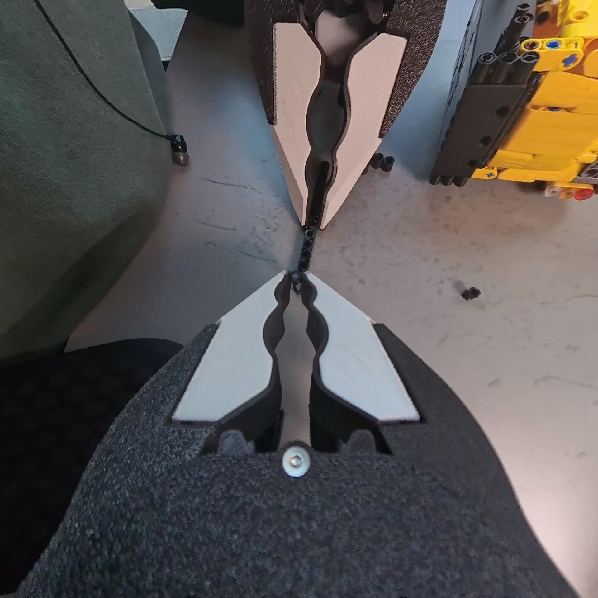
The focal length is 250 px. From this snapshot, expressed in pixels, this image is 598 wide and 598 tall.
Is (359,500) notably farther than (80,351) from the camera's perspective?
No

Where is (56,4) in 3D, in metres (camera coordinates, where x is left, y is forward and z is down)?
(0.134, 0.139, -0.163)

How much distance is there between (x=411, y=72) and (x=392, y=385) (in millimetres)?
152

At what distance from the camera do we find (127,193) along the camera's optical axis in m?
0.175

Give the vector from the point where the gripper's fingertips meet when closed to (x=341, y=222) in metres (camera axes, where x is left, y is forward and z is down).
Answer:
(-0.032, 0.033, -0.043)

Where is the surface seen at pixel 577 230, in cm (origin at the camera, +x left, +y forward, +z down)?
(-18.7, 16.8, -4.6)

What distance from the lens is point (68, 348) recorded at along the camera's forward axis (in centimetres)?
18.4

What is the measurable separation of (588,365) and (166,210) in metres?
0.307

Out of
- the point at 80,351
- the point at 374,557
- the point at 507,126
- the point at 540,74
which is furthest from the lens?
the point at 80,351

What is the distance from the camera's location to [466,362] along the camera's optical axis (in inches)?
6.22

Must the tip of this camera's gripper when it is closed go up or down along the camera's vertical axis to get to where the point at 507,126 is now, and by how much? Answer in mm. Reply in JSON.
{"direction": "up", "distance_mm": 79}

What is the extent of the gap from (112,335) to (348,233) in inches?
7.40

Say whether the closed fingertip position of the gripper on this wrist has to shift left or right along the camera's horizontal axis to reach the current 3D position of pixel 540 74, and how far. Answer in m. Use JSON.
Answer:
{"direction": "right", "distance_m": 0.109}

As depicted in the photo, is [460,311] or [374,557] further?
[460,311]

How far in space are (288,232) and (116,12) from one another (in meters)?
0.181

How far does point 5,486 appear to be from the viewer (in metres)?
0.148

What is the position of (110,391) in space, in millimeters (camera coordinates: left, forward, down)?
(116, 154, 57)

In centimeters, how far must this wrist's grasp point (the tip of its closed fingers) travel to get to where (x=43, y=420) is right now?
18.1

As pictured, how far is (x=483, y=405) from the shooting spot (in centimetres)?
15.2

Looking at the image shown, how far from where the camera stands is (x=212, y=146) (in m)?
0.211

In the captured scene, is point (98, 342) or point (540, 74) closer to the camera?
point (540, 74)

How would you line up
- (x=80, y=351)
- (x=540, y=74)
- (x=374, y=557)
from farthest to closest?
(x=80, y=351)
(x=540, y=74)
(x=374, y=557)

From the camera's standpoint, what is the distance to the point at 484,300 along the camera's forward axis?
165 millimetres

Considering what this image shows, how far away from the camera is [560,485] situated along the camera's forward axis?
140 millimetres

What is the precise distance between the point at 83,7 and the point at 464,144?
23.9 centimetres

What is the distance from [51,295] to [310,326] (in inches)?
7.33

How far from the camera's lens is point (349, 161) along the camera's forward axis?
0.150m
